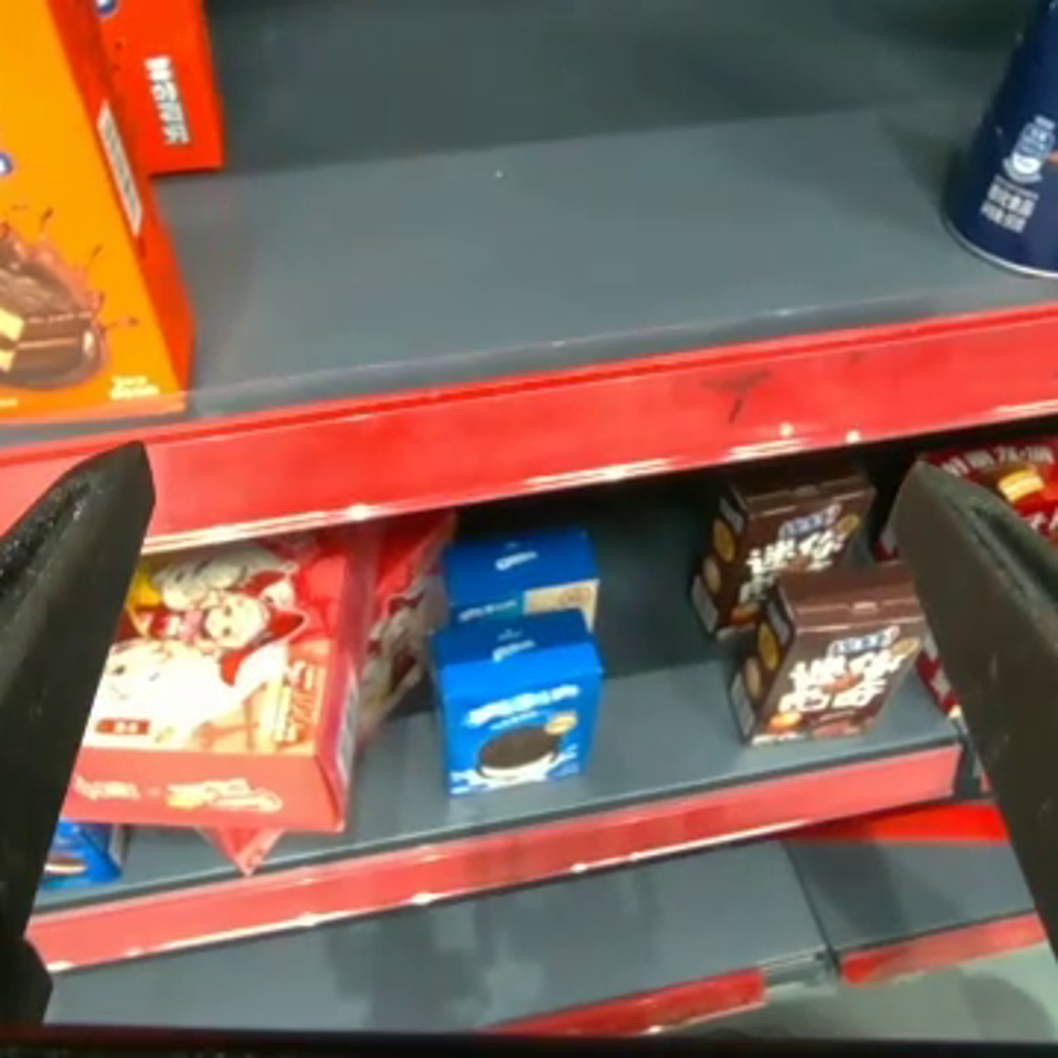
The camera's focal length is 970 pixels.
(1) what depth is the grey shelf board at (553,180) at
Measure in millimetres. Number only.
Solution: 379
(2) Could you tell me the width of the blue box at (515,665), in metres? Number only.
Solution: 0.099
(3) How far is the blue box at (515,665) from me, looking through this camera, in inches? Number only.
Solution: 22.5
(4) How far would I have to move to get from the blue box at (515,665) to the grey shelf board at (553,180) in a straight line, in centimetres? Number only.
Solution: 28.9
